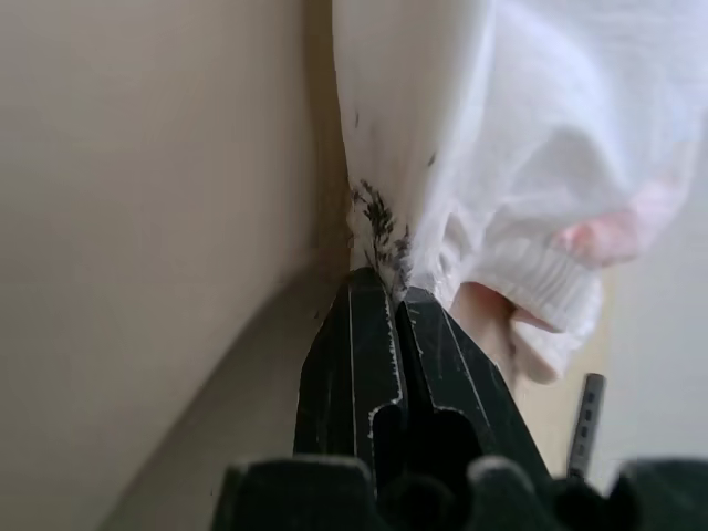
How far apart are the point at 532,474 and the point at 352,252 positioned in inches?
1.86

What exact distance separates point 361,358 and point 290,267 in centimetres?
3.0

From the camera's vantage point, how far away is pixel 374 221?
7.5cm

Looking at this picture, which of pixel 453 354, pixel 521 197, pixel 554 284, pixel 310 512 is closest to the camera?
pixel 310 512

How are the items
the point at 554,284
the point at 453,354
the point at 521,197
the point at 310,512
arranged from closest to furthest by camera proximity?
the point at 310,512 < the point at 453,354 < the point at 521,197 < the point at 554,284

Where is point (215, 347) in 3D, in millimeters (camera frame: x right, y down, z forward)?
(-23, 14, 75)

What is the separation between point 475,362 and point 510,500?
0.068 feet

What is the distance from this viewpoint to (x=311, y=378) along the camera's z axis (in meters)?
0.064

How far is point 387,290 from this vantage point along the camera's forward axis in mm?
74

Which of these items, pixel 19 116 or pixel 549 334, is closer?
pixel 19 116

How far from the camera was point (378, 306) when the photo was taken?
0.230 ft

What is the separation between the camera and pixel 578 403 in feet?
1.360

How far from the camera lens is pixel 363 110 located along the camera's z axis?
0.071 metres

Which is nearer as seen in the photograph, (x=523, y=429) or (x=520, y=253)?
(x=523, y=429)

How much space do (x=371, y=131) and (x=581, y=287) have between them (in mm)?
116

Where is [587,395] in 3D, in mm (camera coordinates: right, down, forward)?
(235, 129, 424)

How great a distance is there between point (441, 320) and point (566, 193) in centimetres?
6.3

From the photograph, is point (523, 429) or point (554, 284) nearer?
point (523, 429)

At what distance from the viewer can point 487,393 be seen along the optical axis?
62 millimetres

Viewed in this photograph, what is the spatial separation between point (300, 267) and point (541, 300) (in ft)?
0.321

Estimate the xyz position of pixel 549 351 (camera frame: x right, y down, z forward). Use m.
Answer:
(0.076, 0.033, 0.165)

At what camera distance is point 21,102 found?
0.197 ft

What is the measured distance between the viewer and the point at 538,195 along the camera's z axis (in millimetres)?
106
